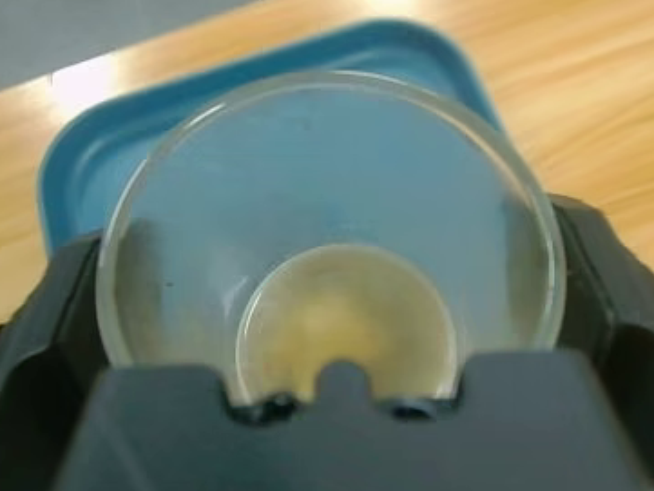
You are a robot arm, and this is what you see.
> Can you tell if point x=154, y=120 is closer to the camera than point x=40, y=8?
yes
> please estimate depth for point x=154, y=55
227 millimeters
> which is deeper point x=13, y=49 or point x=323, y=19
point x=13, y=49
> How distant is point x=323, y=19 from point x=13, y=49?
1228 millimeters
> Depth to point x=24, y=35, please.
1201 millimeters
